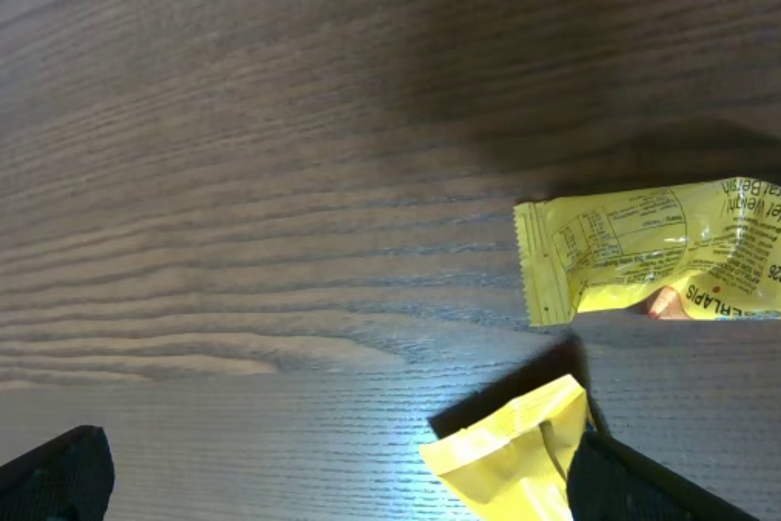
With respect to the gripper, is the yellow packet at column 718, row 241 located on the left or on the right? right
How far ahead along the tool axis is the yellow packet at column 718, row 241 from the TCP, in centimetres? 6.4 cm
